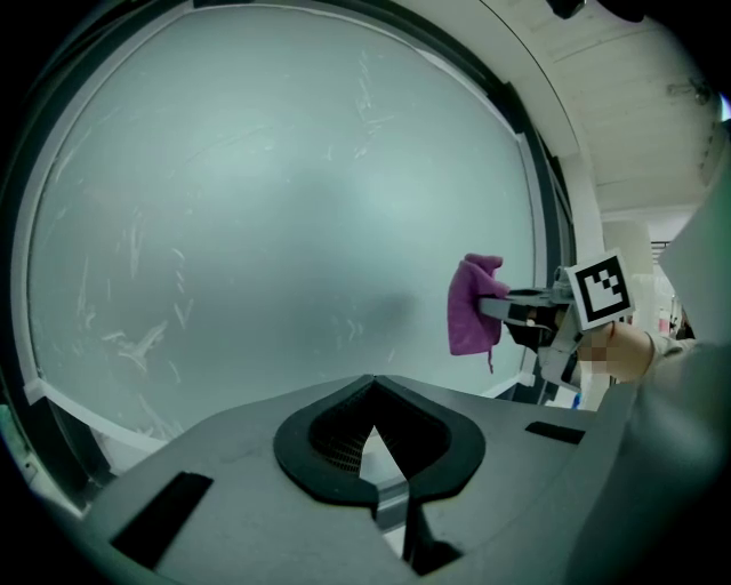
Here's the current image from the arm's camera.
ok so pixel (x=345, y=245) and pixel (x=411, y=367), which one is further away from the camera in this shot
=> pixel (x=411, y=367)
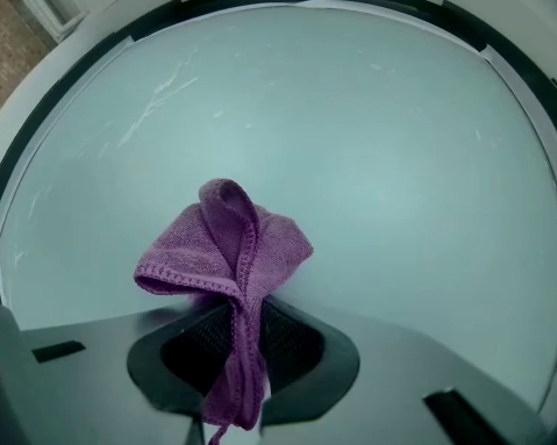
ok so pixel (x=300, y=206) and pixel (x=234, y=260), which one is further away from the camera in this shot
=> pixel (x=300, y=206)
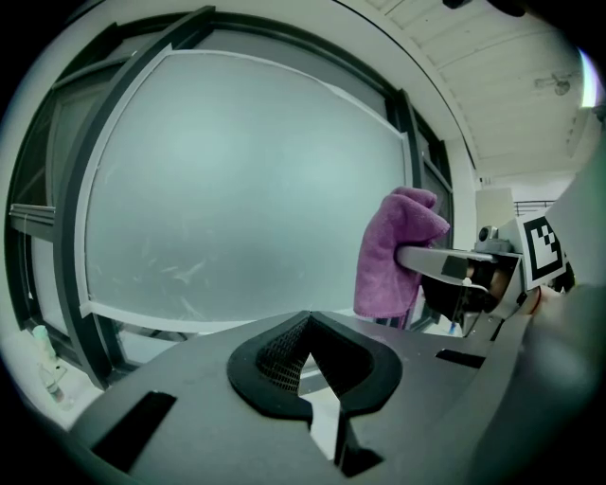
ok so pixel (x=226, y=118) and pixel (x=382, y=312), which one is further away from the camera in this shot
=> pixel (x=226, y=118)
